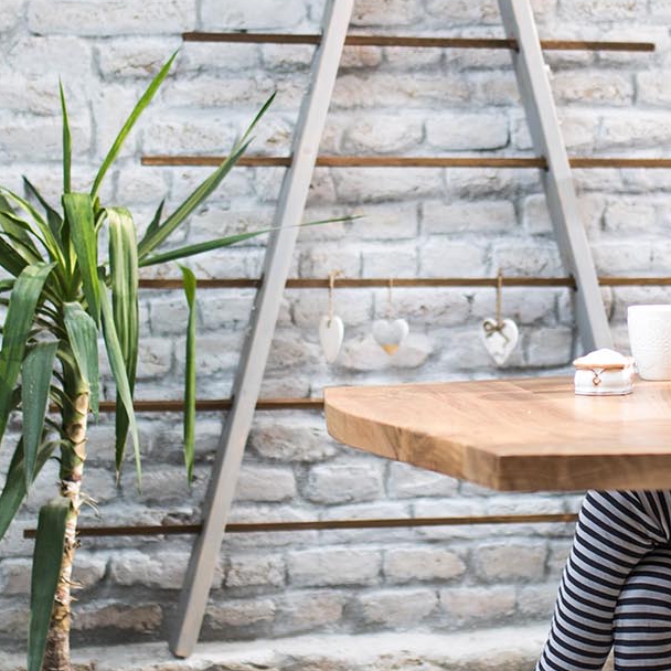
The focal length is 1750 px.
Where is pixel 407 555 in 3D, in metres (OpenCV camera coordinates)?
(0.15, 0.47, 3.74)

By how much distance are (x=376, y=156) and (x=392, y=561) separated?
33.8 inches

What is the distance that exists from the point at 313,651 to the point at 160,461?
51cm

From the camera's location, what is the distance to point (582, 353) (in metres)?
3.84

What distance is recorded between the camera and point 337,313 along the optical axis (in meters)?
3.67

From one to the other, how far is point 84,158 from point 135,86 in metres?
0.18

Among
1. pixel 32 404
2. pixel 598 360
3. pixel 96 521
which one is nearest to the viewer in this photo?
pixel 598 360

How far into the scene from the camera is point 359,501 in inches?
147

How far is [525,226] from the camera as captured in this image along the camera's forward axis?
3772mm

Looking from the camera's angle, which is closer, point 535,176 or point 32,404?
point 32,404

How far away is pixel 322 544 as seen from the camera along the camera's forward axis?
12.2 ft

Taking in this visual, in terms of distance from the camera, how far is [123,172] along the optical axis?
360cm

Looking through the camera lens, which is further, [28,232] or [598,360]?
[28,232]

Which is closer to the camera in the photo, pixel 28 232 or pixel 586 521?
pixel 586 521

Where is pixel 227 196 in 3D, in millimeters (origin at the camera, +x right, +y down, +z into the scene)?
(-225, -290, 3645)

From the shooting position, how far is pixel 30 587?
340cm

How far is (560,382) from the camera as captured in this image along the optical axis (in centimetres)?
245

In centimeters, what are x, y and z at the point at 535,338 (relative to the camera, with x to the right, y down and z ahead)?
(43, 1, 379)

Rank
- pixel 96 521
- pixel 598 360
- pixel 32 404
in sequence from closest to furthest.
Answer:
1. pixel 598 360
2. pixel 32 404
3. pixel 96 521

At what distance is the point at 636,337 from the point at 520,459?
0.73 metres

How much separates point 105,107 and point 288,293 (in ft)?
1.78

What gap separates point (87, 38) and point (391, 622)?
54.7 inches

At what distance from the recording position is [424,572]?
375 centimetres
